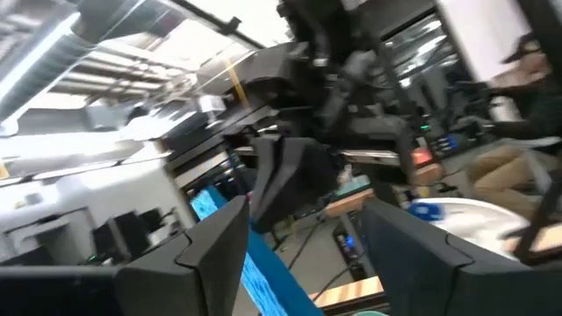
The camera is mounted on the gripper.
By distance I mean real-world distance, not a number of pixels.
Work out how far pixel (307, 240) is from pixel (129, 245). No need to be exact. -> 241 centimetres.
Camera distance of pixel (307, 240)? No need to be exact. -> 411 centimetres.
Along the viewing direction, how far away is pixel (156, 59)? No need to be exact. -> 328 centimetres.
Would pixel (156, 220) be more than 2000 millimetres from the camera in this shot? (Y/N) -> Y.
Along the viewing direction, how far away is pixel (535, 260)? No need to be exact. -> 57 centimetres.
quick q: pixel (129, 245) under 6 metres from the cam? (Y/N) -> Y.
